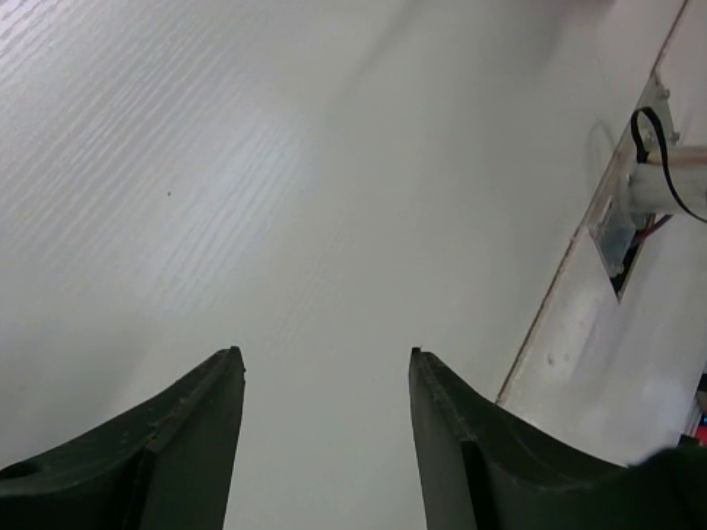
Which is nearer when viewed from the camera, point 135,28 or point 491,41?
point 135,28

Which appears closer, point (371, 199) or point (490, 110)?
point (371, 199)

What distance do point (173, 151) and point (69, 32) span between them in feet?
0.187

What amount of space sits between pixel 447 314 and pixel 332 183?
0.463 feet

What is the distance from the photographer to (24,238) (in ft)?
0.689

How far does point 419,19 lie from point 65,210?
0.233m

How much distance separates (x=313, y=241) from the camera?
0.307 meters

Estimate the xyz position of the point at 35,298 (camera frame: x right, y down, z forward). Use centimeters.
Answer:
(-12.1, 1.3, 21.5)

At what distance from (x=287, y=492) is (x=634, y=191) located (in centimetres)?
44.1

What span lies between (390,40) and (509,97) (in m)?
0.129

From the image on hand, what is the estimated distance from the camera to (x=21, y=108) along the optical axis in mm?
205

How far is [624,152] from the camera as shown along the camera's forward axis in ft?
1.846

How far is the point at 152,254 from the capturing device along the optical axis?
245mm

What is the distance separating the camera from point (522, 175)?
44.7 cm

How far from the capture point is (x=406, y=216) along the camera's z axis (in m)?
0.358

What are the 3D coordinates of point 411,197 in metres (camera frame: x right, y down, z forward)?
(0.036, -0.041, 0.358)

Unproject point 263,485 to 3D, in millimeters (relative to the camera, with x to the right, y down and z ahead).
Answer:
(-48, 119, 302)

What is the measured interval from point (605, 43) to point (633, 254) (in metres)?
0.221

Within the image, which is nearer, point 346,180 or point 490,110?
point 346,180

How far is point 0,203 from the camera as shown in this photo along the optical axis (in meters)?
0.204

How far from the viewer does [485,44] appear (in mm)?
393

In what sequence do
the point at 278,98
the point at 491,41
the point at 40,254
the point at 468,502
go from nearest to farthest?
the point at 468,502 → the point at 40,254 → the point at 278,98 → the point at 491,41

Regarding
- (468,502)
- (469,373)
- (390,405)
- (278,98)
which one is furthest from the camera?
(469,373)
